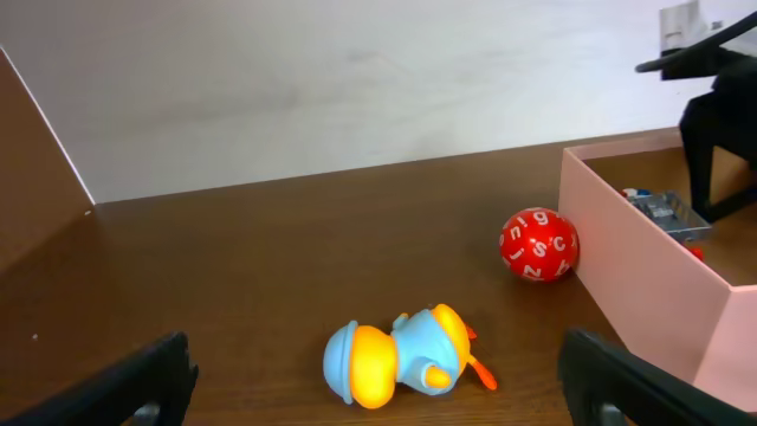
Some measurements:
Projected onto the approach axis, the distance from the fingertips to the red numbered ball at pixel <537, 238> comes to 21 centimetres.
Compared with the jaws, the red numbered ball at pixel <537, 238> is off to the right.
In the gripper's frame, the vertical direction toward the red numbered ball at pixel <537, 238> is down.
